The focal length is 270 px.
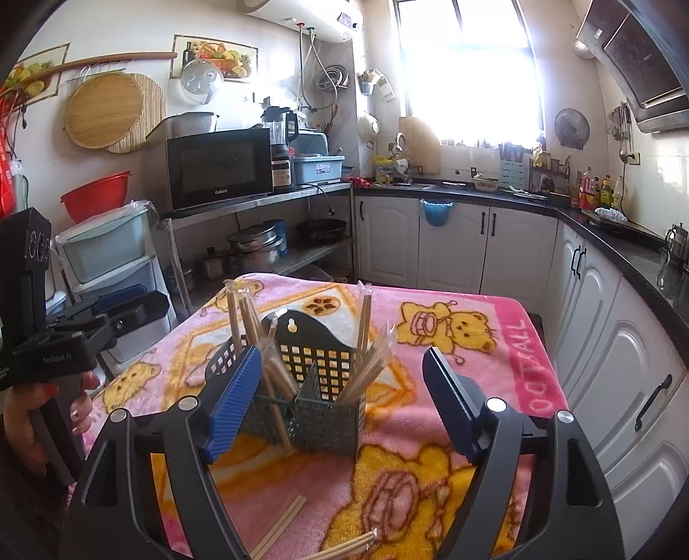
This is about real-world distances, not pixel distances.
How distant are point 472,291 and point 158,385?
1.569 metres

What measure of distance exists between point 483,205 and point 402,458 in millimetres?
1346

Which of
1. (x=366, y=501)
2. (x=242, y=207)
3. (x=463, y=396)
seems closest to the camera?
(x=463, y=396)

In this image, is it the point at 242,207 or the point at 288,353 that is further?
the point at 242,207

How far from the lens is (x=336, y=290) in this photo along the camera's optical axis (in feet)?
2.242

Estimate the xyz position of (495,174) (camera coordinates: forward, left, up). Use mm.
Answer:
(1541, -1093, 777)

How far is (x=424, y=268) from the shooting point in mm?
1576

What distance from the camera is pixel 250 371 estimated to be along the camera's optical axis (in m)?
0.103

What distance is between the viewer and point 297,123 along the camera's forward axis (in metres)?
1.109

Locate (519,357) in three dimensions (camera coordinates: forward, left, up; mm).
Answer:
(377, -314, -131)

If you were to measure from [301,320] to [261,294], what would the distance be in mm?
441

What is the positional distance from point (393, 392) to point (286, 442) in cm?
17.2

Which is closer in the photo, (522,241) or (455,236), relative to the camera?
(522,241)

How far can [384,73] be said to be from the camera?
1.627 m

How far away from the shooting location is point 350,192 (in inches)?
62.53

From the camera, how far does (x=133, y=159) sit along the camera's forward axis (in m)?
0.774

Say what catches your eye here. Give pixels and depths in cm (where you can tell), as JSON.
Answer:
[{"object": "dark green perforated utensil caddy", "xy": [320, 388]}, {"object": "pink bear-print blanket", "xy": [407, 413], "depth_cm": 31.4}]

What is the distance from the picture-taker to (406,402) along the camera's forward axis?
34.3 centimetres
